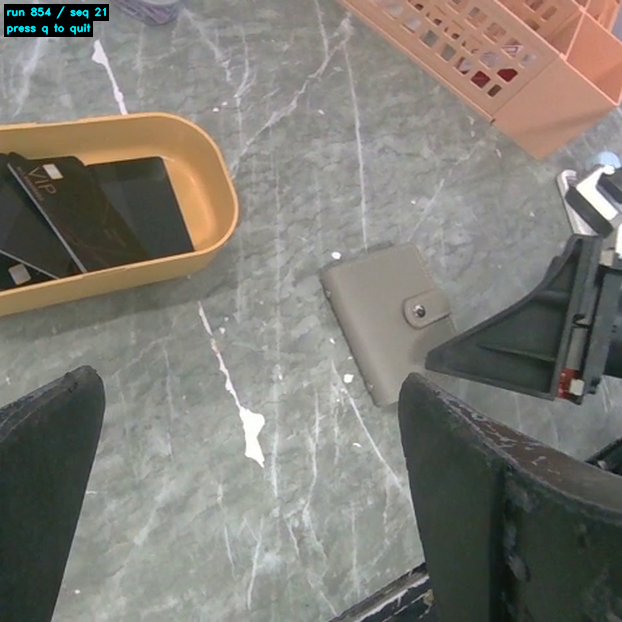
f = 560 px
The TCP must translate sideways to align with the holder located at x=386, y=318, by 8.6 centimeters right.
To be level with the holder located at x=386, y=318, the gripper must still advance 17.3 centimeters.
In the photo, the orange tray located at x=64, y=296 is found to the left of the gripper.
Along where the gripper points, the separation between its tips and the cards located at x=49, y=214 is 16.8 centimeters.
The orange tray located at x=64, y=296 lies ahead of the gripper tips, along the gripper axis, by 12.9 centimeters.
